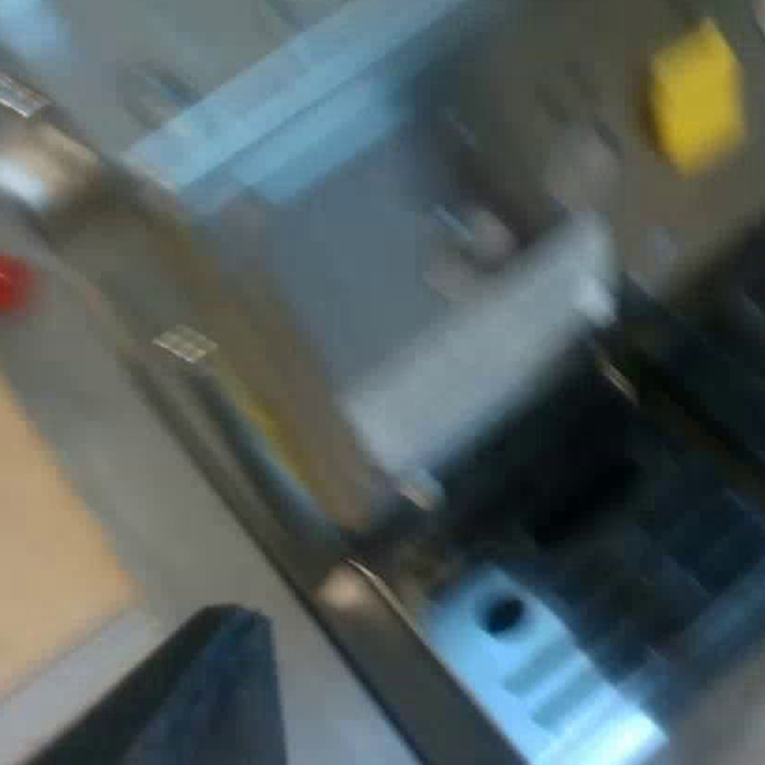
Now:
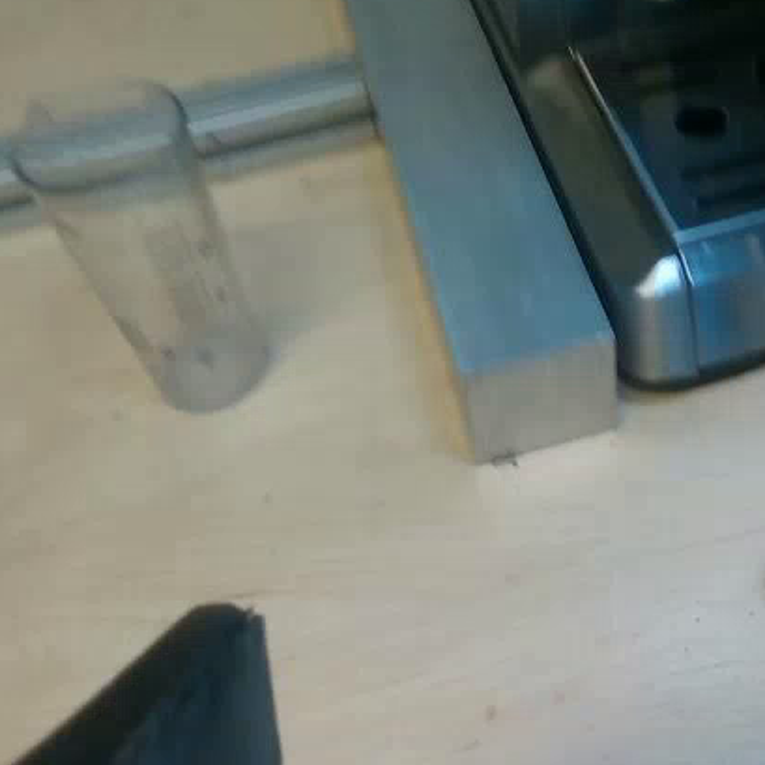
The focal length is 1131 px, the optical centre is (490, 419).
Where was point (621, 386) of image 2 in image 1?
out of view
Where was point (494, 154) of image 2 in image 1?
[328, 707]
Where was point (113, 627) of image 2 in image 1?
out of view
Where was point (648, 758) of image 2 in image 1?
out of view
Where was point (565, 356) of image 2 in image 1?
out of view
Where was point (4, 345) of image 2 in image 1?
out of view
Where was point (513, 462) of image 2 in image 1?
out of view
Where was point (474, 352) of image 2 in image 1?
out of view
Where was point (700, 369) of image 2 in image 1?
out of view
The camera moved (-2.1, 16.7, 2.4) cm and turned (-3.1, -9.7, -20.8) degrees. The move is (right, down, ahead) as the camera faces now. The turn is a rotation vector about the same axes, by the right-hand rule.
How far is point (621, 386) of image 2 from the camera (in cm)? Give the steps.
Same point in image 1: out of view, so can't triangulate
Estimated depth ≈ 40.5 cm
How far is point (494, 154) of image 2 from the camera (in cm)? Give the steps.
Same point in image 1: (328, 707)
Lens distortion: small
Corrected for the turn = (328, 707) rotated by (3.1, 9.7, 20.8) degrees = (439, 600)
Parallax in y = 600 - 154 = 446 px
Pixels from centre = 600 - 419 = 181 px
Depth = (focal length × move down - pixels from centre × move ahead) / parallax = (1131 × 16.7 - 181 × 2.4) / 446 = (18887.7 - 434.4) / 446 = 18453.3 / 446 = 41.4 cm
